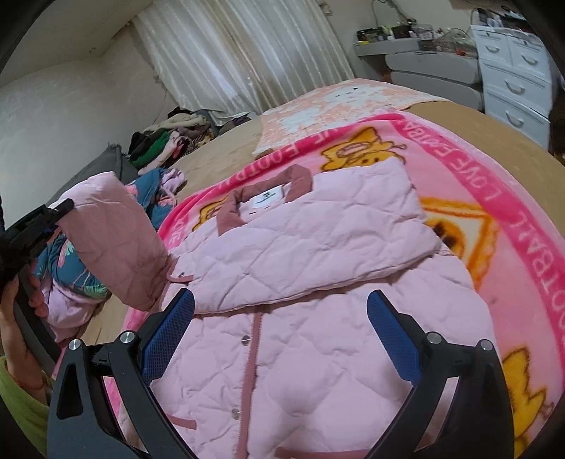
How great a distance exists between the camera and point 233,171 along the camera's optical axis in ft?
2.65

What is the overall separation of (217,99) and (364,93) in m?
2.07

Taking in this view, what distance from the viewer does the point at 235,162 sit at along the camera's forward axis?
87.6 centimetres

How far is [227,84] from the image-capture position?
83.40 inches

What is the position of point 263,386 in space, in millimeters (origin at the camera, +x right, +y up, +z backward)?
(-19, -167, -191)

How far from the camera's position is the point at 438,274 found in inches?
7.19

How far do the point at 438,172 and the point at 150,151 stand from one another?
2219mm

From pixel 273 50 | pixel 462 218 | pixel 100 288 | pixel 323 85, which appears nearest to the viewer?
pixel 462 218

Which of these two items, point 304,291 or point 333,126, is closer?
point 304,291

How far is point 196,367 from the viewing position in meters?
0.24

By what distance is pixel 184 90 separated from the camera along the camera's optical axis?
6.680 ft

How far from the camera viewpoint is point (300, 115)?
0.96 m

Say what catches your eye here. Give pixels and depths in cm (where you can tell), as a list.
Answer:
- pink cartoon blanket [494, 198]
- pink quilted jacket [318, 318]: 22.9 cm

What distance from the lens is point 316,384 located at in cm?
17.1

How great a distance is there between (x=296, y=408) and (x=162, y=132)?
2400 mm

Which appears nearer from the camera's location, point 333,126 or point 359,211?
point 359,211

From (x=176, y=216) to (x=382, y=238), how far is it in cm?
68.0

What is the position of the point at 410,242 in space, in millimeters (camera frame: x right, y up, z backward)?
(149, -12, -218)
